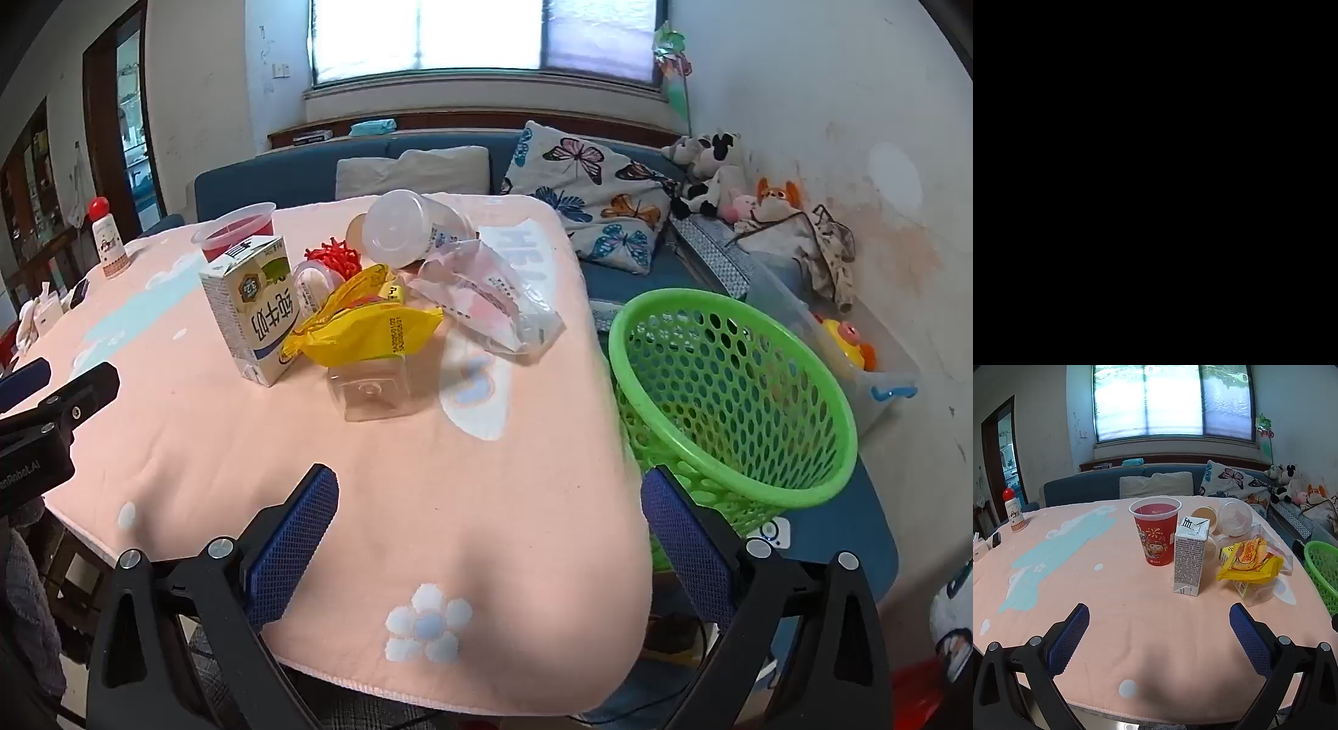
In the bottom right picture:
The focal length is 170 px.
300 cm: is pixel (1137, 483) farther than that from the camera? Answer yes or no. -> no
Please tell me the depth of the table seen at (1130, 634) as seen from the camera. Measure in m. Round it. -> 0.21
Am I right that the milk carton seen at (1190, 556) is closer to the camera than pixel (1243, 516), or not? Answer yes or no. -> yes
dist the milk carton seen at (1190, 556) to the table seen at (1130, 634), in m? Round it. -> 0.14
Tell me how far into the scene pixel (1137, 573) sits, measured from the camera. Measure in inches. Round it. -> 13
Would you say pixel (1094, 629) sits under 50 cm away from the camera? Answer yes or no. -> yes
